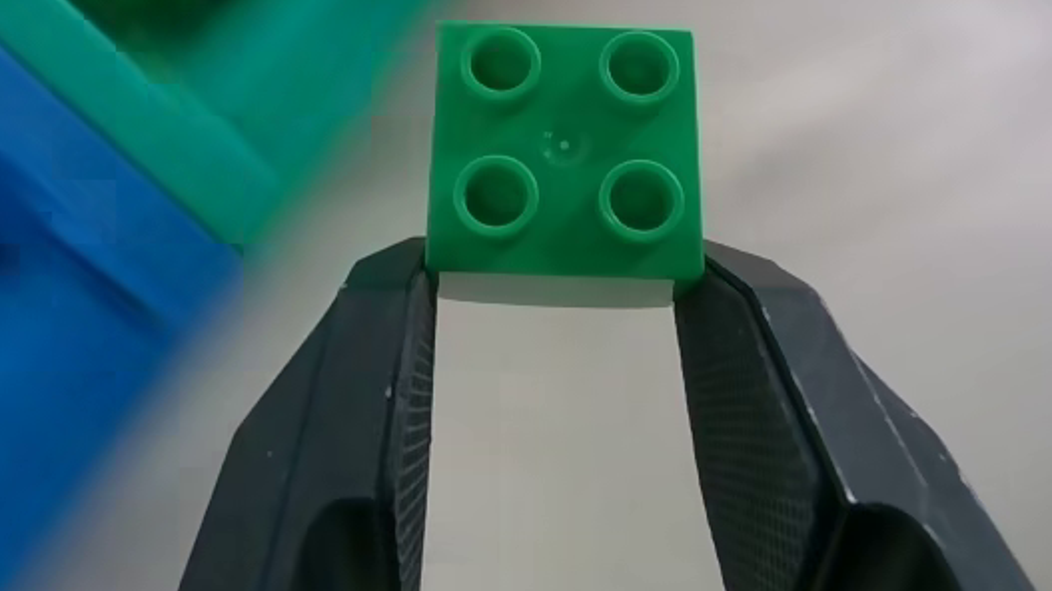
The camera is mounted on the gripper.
Prompt: If the arm must approach the blue block located at (x=34, y=280) from the side without crossing over the green block located at (x=567, y=122) in the image, should it come from the right or left?
Response: left

Prompt: Keeping the green block located at (x=567, y=122) visible while masking the blue block located at (x=34, y=280), from which side of the image should a card slide in: left or right?
Response: left

Prompt: Which of the green block located at (x=567, y=122) or the blue block located at (x=34, y=280) has the larger y coordinate if y increases upward in the image?
Response: the green block

